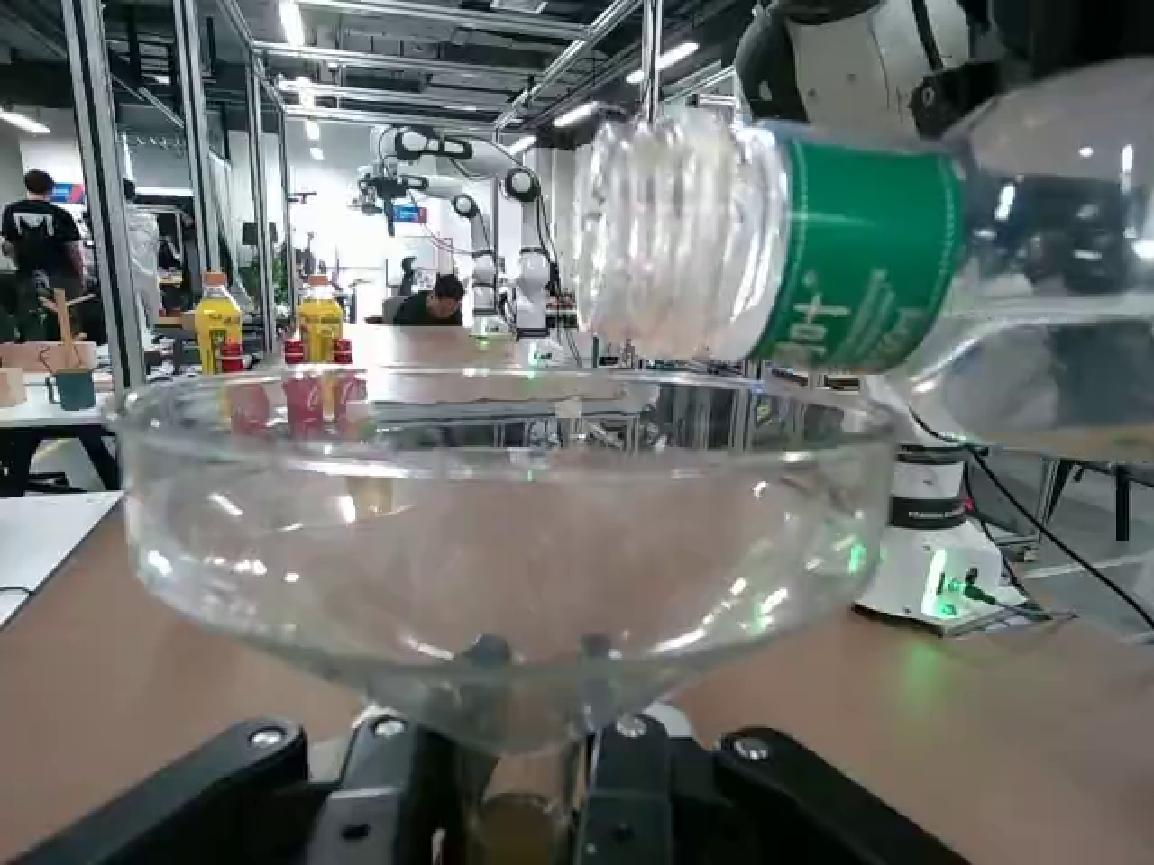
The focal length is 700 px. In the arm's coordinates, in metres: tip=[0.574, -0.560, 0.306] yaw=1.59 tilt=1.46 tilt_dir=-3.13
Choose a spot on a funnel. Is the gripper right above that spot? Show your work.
Funnel: at (496, 523)
Where the gripper would land: below the image
Gap right in the image ≈ -0.002 m
Gap up in the image ≈ -0.057 m, after correcting for the viewing angle (in raw pixels, the point is above the landing spot)
Image right, in the arm's axes = (cos(yaw), sin(yaw)) = (cos(1.59), sin(1.59)) = (-0.019, 1.000)
Image up, in the arm's axes = (-sin(yaw), cos(yaw)) = (-1.000, -0.019)
Move = gap right × image right + gap up × image up = -0.002 × (-0.019, 1.000) + (-0.057) × (-1.000, -0.019) = (0.057, -0.001) m
Goal = tip + move = (0.574, -0.560) + (0.057, -0.001) = (0.631, -0.561) m
Distance to move = √(0.057² + (-0.001)²) = 0.057 m
Lined up (within 0.02 m)? 0.057 ≥ 0.02, so no
